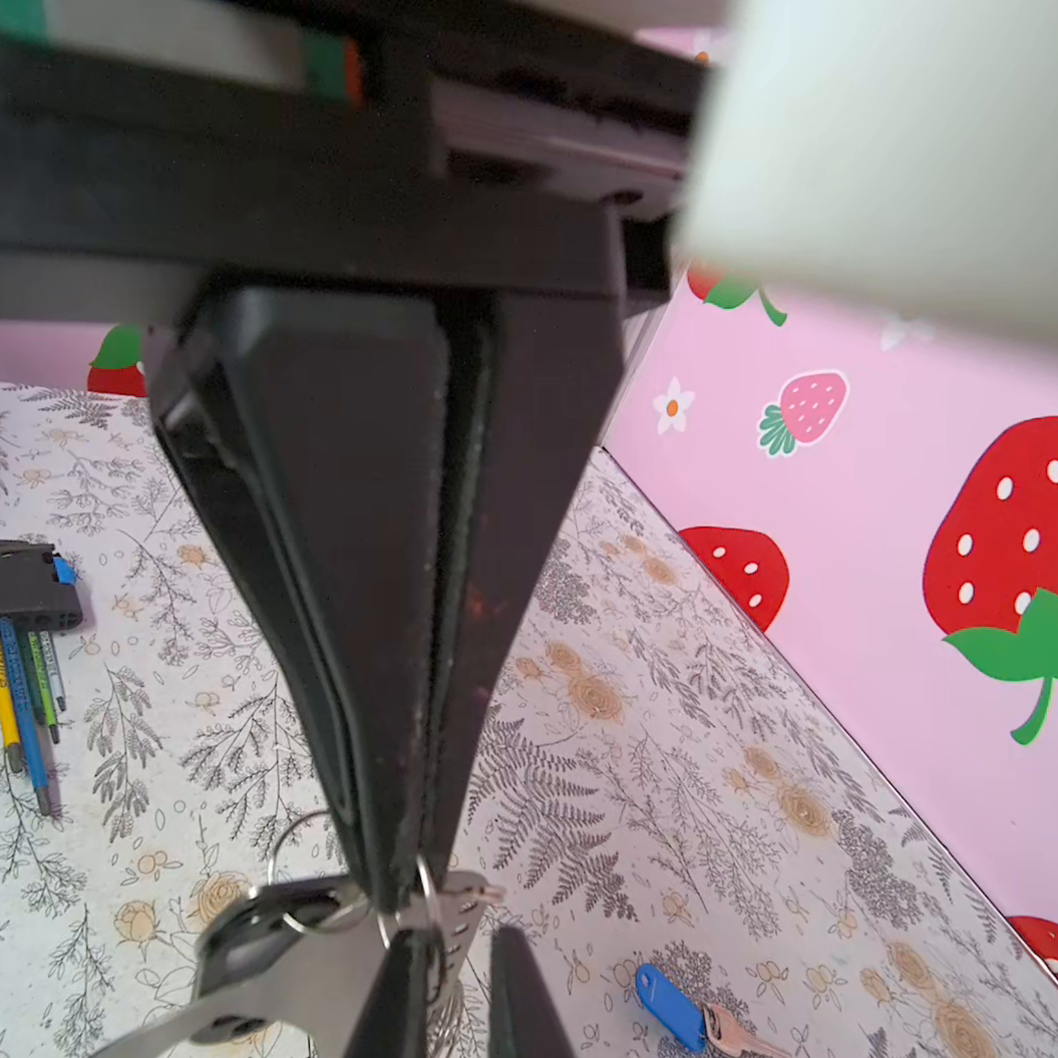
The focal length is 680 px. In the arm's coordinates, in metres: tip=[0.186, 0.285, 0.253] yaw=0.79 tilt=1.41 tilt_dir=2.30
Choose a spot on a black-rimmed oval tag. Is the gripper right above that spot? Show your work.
Black-rimmed oval tag: at (252, 944)
Spot straight below the gripper: (450, 969)
Gap right in the image ≈ -0.026 m
Gap up in the image ≈ 0.006 m
Image right, in the arm's axes = (cos(yaw), sin(yaw)) = (cos(0.79), sin(0.79)) = (0.704, 0.710)
Image up, in the arm's axes = (-sin(yaw), cos(yaw)) = (-0.710, 0.704)
Move = gap right × image right + gap up × image up = -0.026 × (0.704, 0.710) + 0.006 × (-0.710, 0.704) = (-0.023, -0.014) m
New position = tip + move = (0.186, 0.285) + (-0.023, -0.014) = (0.163, 0.271) m
Distance to move = √((-0.023)² + (-0.014)²) = 0.027 m
Lined up (within 0.02 m)? 0.027 ≥ 0.02, so no
